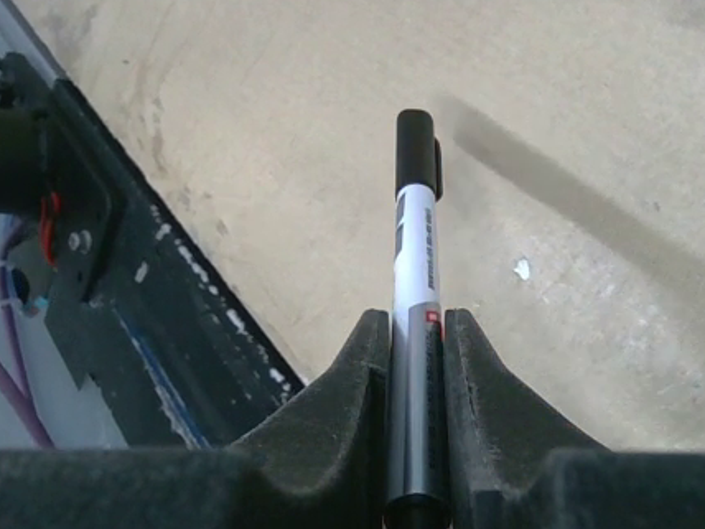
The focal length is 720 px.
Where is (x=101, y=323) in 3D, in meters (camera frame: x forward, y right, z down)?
(0.407, -0.136, 0.032)

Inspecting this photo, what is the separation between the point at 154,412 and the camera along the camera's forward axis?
0.360 m

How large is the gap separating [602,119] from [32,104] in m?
0.389

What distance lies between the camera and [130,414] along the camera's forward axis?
377mm

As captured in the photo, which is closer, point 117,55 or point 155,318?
point 155,318

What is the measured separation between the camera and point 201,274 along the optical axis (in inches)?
13.27

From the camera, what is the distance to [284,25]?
0.293 metres

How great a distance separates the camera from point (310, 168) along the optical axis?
0.922 ft

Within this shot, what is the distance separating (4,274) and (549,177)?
16.60 inches

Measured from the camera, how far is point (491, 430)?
8.3 cm

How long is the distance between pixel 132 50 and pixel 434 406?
338 millimetres

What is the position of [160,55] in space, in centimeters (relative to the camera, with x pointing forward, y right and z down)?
(37.1, -9.6, -10.6)

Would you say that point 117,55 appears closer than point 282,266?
No

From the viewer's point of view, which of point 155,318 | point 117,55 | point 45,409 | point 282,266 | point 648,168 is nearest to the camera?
point 648,168

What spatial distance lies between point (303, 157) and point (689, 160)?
6.07 inches

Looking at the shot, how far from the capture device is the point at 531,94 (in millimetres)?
204

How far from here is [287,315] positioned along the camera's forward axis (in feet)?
0.959

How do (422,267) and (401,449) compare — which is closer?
(401,449)

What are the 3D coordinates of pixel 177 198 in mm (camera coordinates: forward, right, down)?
(358, -84, -32)

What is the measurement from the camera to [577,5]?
192 millimetres

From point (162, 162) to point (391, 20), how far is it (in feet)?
0.548

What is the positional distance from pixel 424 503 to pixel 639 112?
0.412 feet

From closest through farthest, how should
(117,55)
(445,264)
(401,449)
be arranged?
(401,449) → (445,264) → (117,55)
